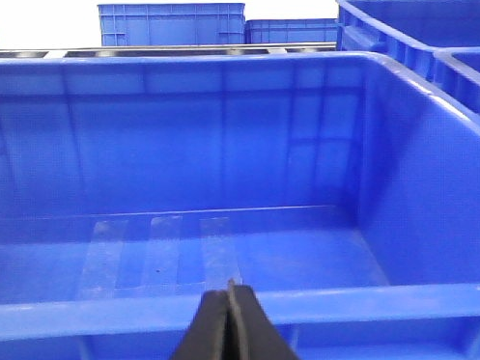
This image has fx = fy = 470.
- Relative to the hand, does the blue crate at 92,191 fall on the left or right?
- Left
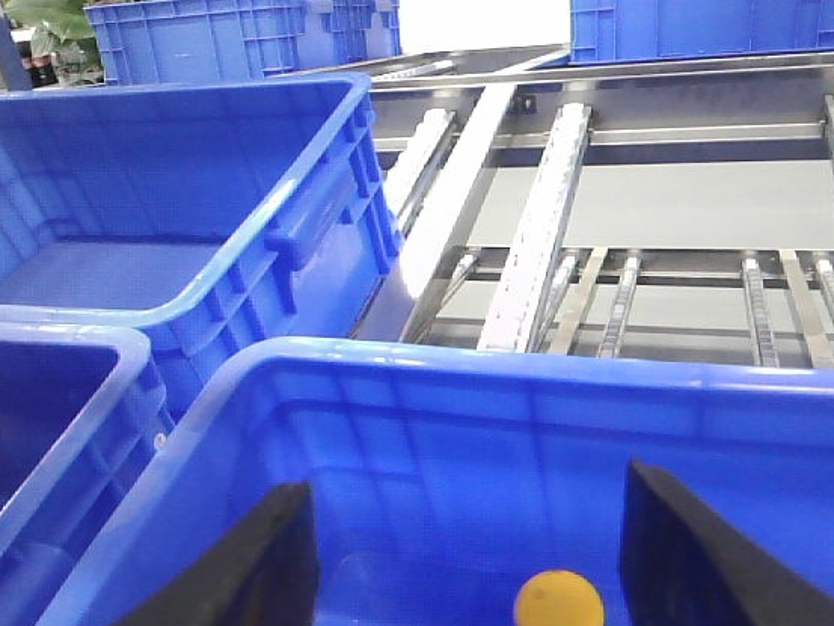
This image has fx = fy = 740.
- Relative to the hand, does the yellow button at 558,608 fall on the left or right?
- Right
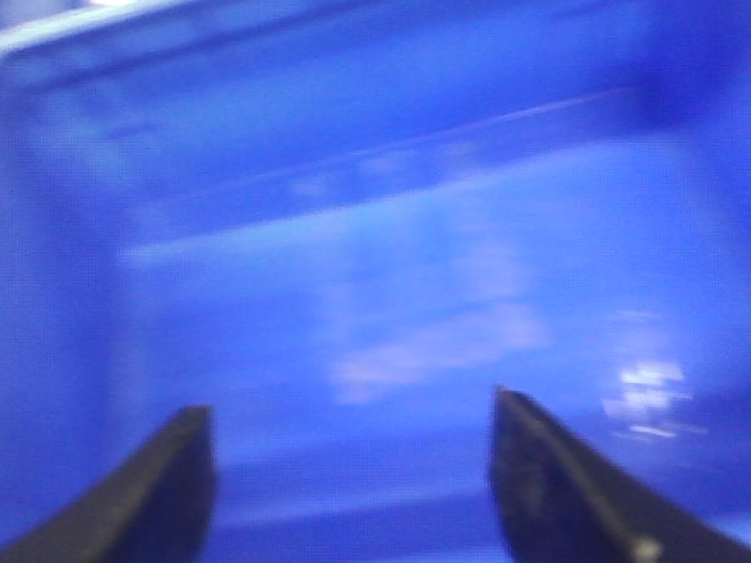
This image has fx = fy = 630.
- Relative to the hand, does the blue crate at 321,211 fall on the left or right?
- Left
